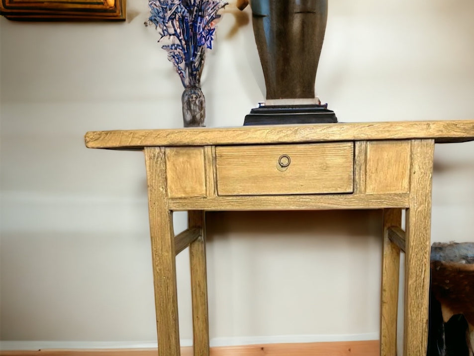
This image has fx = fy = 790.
What is the true length of the table apron panel at (292, 201), not its size in pixels? A rough figure will do.
Answer:
2 feet
Quick one: depth of the glass vase at (193, 107)? A rough figure will do.
Answer:
8 feet
The wooden tabletop plank at (292, 134) is how far from the camera? A rough figure will do.
Answer:
6 feet
Quick one: depth of the table leg at (417, 296)? A rough figure will do.
Answer:
7 feet
